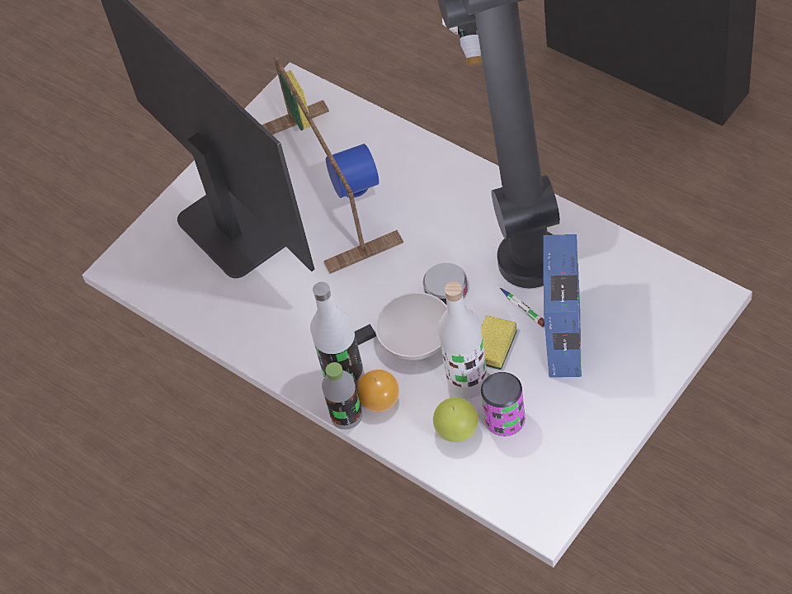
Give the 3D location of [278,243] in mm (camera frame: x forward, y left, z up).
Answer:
(3364, 235, 107)

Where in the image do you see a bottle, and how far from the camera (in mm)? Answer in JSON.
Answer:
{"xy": [341, 397], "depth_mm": 3018}

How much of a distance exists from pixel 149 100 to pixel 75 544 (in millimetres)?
1285

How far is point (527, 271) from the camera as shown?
3.223 m

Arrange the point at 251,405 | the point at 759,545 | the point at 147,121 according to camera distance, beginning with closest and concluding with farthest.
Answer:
the point at 759,545, the point at 251,405, the point at 147,121

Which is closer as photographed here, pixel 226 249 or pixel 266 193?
pixel 266 193

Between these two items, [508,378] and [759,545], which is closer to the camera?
[508,378]

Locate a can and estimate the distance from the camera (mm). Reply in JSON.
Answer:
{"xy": [443, 276], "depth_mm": 3239}

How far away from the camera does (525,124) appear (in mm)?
2959

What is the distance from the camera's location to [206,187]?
3291 millimetres

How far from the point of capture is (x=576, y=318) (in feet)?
9.696

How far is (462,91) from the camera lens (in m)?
4.804

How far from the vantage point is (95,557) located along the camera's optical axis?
13.395ft

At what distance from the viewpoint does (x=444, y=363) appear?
3.066m

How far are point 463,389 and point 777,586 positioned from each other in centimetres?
115.9

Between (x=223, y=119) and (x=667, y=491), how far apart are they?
1.583 meters

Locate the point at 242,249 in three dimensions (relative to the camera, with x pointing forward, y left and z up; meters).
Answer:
(3.366, 0.307, 0.095)

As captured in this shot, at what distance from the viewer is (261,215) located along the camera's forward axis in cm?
318.7

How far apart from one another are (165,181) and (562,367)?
1.965 m
